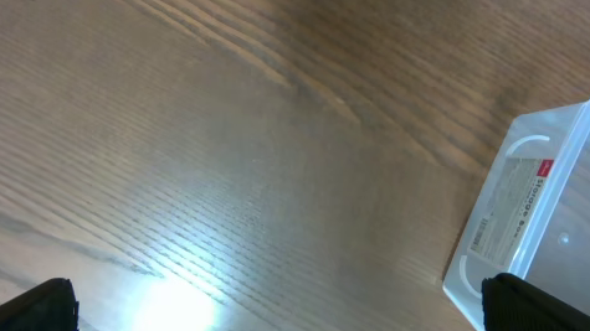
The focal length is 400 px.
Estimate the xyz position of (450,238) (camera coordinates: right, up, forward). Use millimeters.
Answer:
(130, -61, 341)

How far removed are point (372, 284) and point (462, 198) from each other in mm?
104

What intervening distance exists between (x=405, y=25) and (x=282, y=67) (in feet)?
0.35

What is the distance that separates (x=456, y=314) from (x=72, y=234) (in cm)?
32.3

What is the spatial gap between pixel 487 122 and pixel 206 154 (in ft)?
0.77

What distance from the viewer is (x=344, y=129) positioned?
32.9cm

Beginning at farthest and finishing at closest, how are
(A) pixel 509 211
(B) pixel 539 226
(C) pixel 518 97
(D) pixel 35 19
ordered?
1. (C) pixel 518 97
2. (D) pixel 35 19
3. (A) pixel 509 211
4. (B) pixel 539 226

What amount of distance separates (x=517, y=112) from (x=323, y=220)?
0.19m

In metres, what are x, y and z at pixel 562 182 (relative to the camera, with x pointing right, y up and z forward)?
(0.158, -0.010, 0.238)

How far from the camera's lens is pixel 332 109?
327 mm

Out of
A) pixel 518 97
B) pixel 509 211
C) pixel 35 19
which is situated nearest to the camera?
pixel 509 211

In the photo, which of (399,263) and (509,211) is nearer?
(509,211)

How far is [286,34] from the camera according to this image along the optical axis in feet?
1.05

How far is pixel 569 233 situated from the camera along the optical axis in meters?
0.35

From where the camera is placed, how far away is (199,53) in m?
0.32

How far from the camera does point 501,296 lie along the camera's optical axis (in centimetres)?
9.1

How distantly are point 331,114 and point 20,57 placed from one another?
24.8cm

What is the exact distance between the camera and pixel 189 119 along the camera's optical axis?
32.0 centimetres

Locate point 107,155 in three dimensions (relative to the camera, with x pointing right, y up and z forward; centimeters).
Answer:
(-14.9, 0.8, 31.8)

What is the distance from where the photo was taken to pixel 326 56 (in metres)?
0.32

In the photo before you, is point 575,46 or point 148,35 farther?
point 575,46

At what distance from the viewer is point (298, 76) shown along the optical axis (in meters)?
0.32

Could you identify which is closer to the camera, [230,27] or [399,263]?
[230,27]
